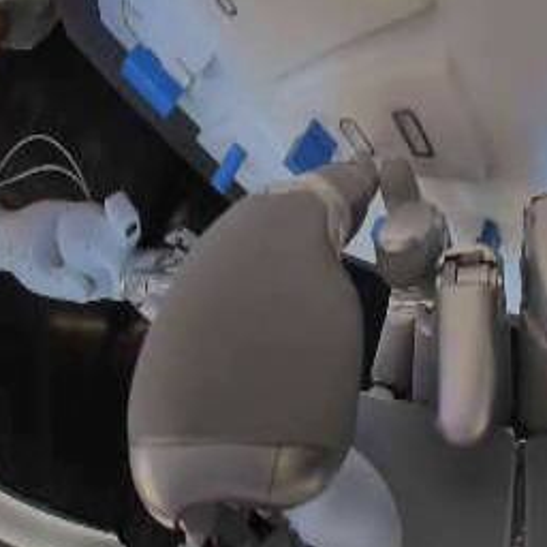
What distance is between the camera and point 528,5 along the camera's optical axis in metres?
0.041

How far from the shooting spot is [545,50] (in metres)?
0.045

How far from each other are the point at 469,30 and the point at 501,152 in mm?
46

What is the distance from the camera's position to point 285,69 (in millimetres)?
130

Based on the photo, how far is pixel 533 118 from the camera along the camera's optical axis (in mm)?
64

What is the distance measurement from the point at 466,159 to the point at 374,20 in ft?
0.190

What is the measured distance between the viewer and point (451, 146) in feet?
0.308

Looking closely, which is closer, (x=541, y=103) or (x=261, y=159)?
(x=541, y=103)

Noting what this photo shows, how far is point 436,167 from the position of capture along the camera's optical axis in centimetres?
11.0

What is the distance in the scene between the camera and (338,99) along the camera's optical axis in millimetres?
122

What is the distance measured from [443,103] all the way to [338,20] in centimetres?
4.4

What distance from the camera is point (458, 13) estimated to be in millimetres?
58

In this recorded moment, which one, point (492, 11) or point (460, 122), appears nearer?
point (492, 11)

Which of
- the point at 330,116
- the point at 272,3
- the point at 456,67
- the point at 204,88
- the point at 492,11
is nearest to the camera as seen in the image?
the point at 492,11

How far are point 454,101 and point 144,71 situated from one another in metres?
0.262

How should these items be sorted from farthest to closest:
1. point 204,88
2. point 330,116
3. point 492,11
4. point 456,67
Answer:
1. point 204,88
2. point 330,116
3. point 456,67
4. point 492,11

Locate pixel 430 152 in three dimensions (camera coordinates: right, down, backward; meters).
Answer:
(0.065, -0.041, -0.106)

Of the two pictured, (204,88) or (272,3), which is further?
(204,88)

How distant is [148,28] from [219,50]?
51 mm

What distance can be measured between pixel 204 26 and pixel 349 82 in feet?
0.321

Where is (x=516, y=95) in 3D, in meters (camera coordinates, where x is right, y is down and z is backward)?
(0.075, -0.046, -0.063)

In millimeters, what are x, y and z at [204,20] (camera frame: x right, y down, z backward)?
(-46, -109, -140)

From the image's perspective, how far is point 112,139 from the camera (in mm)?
617
